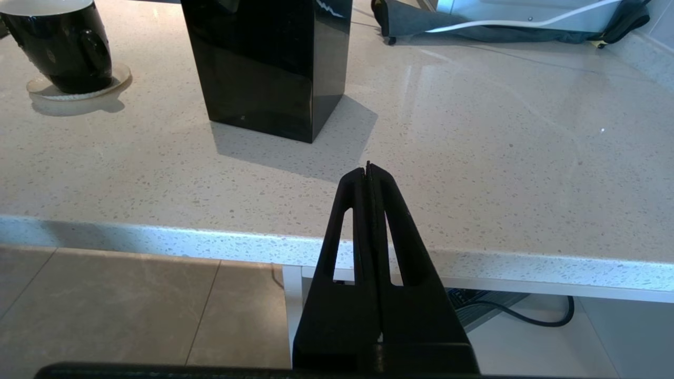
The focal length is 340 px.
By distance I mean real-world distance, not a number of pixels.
the spot at (179, 100) distance from the spot at (583, 283) ... 484 mm
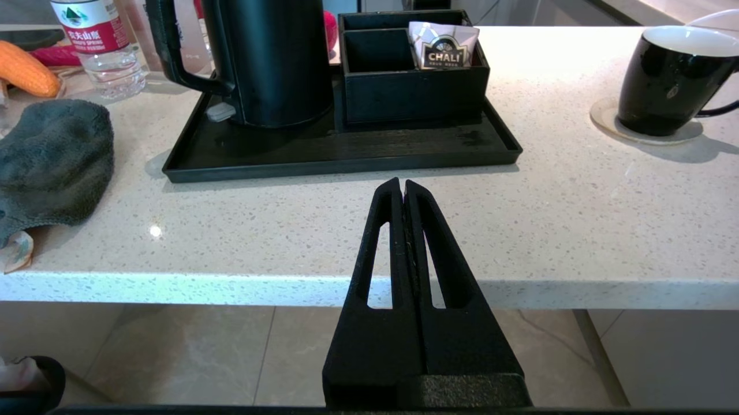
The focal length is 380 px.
the spot at (338, 287) distance from the spot at (645, 94) ... 393 mm
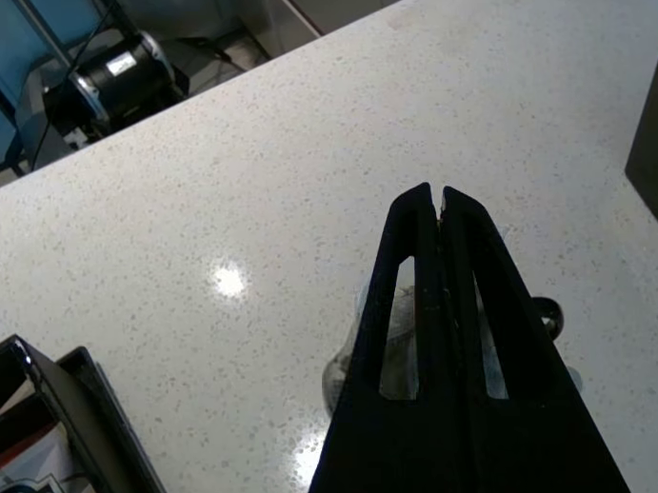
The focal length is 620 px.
the spot at (333, 267) distance from the spot at (84, 257) ... 209 mm
